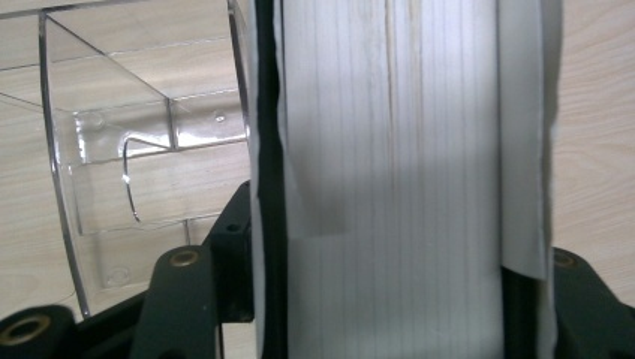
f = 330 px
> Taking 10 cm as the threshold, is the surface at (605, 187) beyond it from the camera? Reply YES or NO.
YES
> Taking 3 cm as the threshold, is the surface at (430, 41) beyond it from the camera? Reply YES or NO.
YES
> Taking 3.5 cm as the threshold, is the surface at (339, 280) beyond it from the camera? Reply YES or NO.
YES
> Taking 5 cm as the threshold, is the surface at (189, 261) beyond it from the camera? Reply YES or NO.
YES
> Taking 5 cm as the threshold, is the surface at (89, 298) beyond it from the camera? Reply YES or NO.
YES
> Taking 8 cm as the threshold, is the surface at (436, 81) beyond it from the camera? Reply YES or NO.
NO
